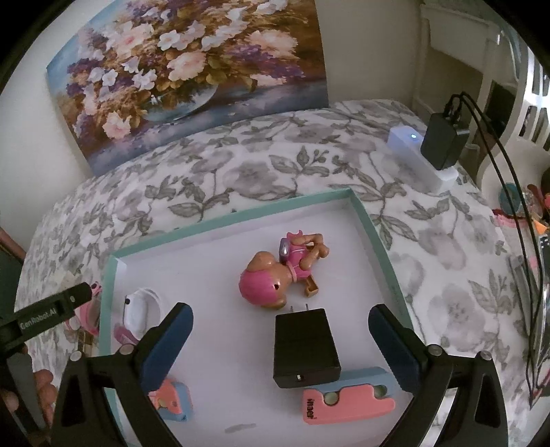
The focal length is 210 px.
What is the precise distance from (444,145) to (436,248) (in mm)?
118

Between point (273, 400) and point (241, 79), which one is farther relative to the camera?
point (241, 79)

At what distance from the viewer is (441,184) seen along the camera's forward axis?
198 millimetres

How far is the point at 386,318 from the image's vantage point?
0.09 metres

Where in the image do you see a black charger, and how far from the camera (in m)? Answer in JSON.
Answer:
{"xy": [304, 347], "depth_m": 0.123}

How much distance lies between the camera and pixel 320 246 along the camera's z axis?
16.8 centimetres

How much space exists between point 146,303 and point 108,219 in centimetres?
20.6

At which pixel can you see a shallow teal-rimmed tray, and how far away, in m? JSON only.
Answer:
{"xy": [349, 246], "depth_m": 0.192}

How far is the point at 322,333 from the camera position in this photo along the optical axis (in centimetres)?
13.0

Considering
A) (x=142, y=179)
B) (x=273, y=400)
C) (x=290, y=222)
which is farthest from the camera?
(x=142, y=179)

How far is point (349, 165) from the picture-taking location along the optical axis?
0.25 m

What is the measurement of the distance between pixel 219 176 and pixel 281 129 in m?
0.13

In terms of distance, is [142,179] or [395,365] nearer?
[395,365]

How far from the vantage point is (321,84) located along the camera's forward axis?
301 millimetres

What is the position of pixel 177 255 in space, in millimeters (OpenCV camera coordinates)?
(-111, 15, 215)

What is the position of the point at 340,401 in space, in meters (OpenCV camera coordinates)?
(0.043, 0.112, 0.113)

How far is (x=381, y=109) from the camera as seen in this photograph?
0.33 metres

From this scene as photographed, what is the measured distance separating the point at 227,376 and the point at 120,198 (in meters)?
0.35

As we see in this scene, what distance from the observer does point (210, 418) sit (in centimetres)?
13.0
